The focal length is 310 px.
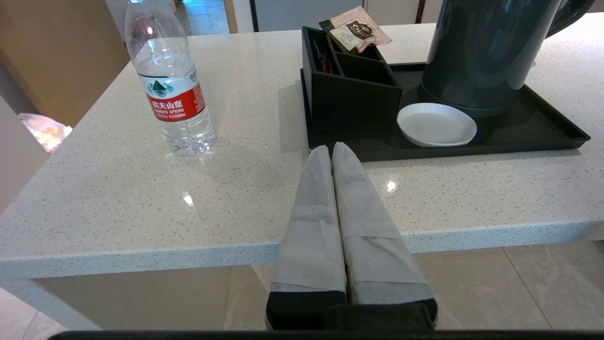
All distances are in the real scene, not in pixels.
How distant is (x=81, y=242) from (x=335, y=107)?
1.092 feet

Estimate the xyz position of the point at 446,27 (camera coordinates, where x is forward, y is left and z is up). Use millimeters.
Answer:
(422, -198, 195)

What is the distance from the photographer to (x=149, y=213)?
350mm

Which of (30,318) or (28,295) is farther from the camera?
(30,318)

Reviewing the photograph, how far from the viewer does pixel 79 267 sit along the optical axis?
0.325m

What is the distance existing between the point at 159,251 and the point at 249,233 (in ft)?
0.303

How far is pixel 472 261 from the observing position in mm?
1249

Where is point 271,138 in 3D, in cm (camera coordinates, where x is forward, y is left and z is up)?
(44.1, 4.2, 4.5)

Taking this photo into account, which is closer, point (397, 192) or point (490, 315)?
point (397, 192)

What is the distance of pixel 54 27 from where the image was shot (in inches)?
75.36

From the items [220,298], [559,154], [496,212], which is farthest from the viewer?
[220,298]

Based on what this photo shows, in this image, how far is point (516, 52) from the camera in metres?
0.391

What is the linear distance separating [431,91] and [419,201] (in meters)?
0.223

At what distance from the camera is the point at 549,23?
384mm

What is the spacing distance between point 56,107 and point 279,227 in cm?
221.6

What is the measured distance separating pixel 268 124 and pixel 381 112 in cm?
16.7

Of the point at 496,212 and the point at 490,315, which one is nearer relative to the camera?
the point at 496,212

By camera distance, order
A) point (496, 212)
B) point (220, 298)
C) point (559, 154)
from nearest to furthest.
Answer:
1. point (496, 212)
2. point (559, 154)
3. point (220, 298)

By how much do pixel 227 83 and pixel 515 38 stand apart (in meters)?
0.445

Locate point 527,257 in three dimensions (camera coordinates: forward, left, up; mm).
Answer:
(1250, -930, -362)

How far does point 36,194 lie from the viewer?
0.380 m

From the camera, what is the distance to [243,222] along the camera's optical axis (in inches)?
13.13

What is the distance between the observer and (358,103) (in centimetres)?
40.9
